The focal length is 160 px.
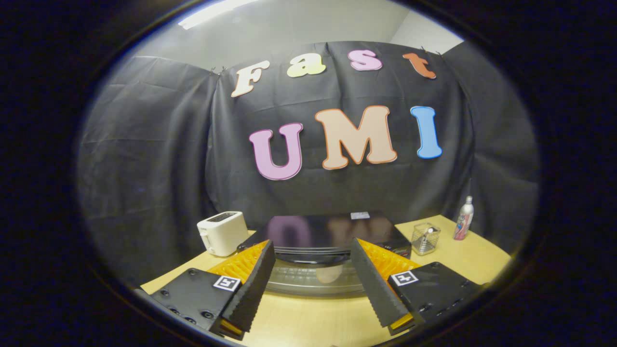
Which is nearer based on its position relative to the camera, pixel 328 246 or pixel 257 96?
pixel 328 246

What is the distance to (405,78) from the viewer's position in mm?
568

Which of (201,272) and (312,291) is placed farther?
(312,291)

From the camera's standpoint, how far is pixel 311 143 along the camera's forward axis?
69.2 centimetres

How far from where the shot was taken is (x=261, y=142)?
75.4 centimetres

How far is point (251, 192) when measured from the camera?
2.588 feet

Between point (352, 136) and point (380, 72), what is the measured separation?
495mm

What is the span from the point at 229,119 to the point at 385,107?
86.8cm

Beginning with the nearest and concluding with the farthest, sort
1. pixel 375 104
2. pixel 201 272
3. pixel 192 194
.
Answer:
pixel 201 272
pixel 375 104
pixel 192 194

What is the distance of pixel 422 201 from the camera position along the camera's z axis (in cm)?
63.0

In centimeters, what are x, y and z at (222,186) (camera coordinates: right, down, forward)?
(-51.6, 4.3, 81.1)

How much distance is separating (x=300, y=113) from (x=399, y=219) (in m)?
0.761

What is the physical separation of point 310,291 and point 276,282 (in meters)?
0.082

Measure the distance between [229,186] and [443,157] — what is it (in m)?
1.164

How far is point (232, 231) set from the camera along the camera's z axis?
0.535 metres

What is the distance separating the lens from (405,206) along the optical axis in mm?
651

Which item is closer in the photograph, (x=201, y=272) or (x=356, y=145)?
(x=201, y=272)

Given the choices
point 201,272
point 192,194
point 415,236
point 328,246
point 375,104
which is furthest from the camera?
point 192,194

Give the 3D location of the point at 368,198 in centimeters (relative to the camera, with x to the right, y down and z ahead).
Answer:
(25.6, 9.8, 67.7)

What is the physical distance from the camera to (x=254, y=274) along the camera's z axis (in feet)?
0.261

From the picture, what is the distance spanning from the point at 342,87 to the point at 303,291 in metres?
0.918

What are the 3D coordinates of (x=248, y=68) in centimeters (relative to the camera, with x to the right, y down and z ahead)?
(-45.7, -92.6, 78.6)

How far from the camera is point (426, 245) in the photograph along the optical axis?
36.1cm
